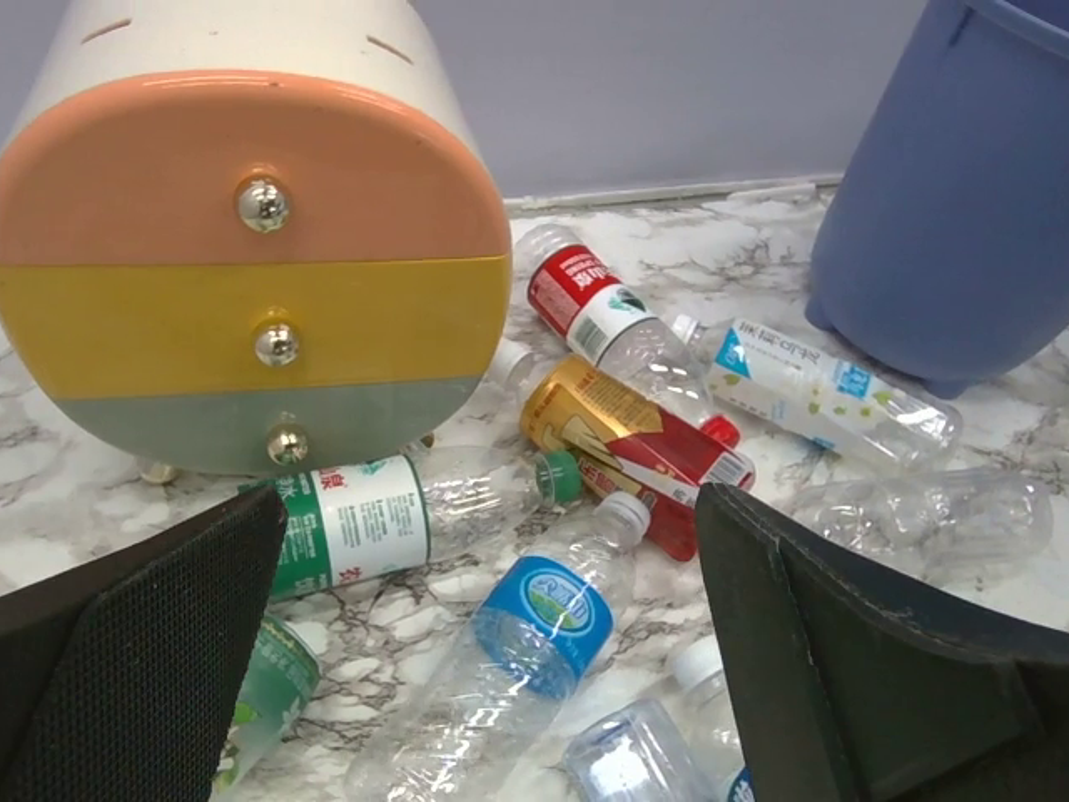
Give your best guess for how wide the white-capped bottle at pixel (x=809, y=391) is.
Approximately 2.3 in.

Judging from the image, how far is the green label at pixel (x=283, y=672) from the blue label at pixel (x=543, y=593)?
Approximately 5.0 in.

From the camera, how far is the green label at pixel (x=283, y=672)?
Approximately 12.6 in.

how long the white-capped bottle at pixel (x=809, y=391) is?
Approximately 8.1 in.

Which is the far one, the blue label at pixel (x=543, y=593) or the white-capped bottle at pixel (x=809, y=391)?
The white-capped bottle.

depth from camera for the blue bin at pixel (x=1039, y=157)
Approximately 17.4 in.

